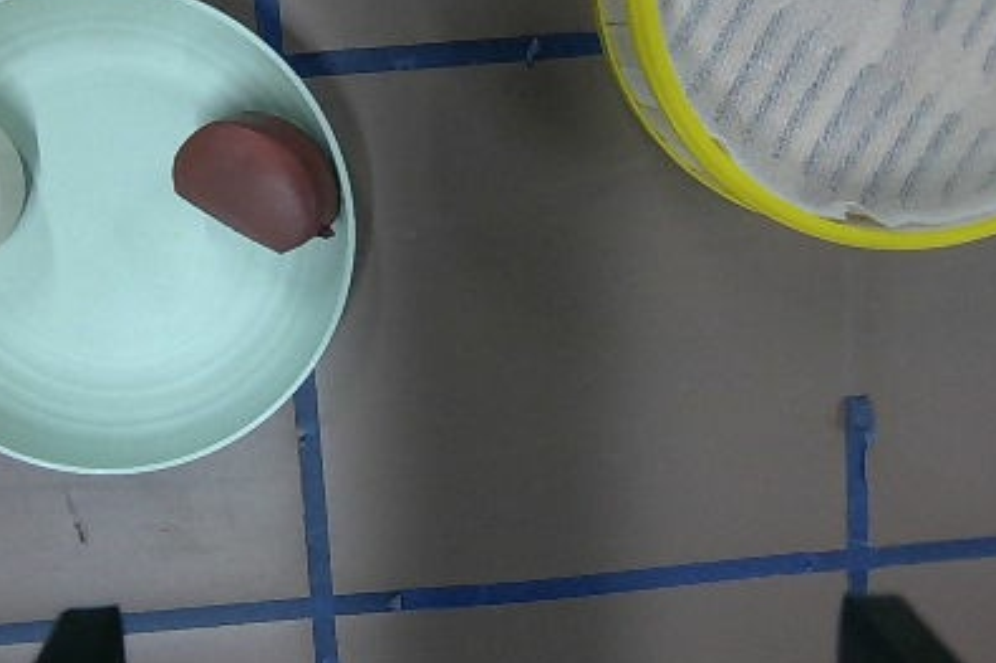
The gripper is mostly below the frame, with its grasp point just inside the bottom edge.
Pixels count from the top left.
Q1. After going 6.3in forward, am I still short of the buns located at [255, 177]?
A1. yes

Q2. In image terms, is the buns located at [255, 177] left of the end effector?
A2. yes

